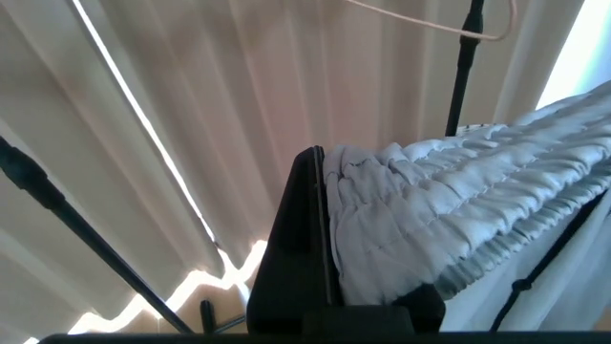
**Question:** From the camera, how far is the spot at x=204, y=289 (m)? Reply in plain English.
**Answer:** In this image, the depth of the spot at x=204, y=289 is roughly 1.099 metres.

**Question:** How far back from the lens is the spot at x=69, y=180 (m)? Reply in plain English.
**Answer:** The spot at x=69, y=180 lies at roughly 0.713 metres from the camera.

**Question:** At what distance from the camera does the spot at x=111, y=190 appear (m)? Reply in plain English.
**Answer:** Relative to the camera, the spot at x=111, y=190 sits at a depth of 0.786 metres.

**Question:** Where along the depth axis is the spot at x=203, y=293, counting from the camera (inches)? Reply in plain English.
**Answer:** The distance from the camera to the spot at x=203, y=293 is 42.7 inches.

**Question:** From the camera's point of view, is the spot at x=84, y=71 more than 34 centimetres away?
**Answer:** Yes.

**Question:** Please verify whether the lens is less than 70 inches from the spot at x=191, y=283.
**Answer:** Yes.

